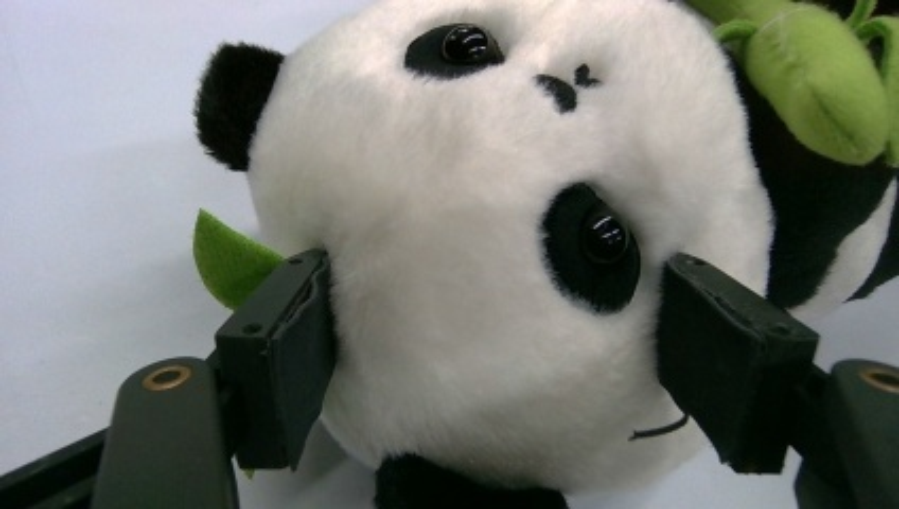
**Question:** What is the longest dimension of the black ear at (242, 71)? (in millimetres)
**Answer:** 24 mm

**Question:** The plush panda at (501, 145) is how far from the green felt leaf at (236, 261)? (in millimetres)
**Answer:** 61 mm

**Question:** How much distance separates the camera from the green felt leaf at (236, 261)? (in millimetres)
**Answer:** 97 mm

